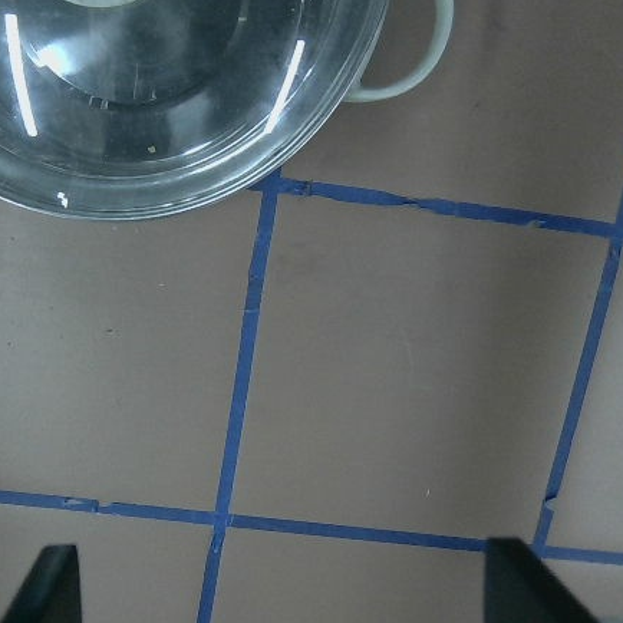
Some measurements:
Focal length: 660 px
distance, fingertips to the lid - 12.2 inches
